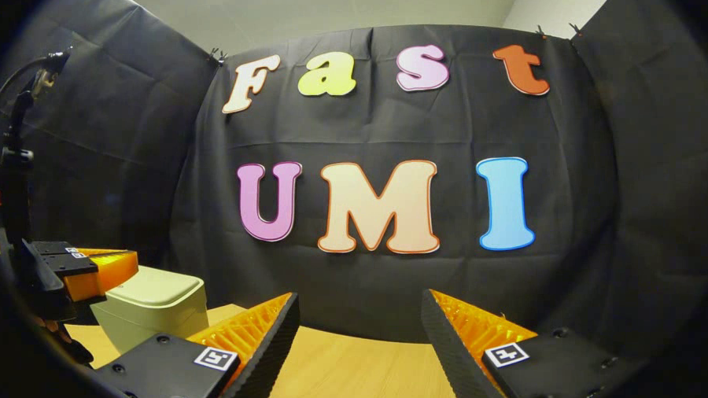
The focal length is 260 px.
- relative depth the point at (274, 123) wrt the point at (483, 149) (centimetres): 25.3
- the point at (536, 200) z distance from camera (centimetres): 56.8
- the point at (507, 119) / the point at (483, 149) distance (centimetres): 14.5
- depth of the point at (507, 119) (centimetres): 64.0
- depth of the point at (397, 234) (centimetres): 67.7
- line length the point at (274, 123) to the point at (377, 326) (centimetres): 86.0
- the point at (377, 326) observed depth (centimetres): 65.8
- depth at the point at (331, 193) (centimetres): 76.7
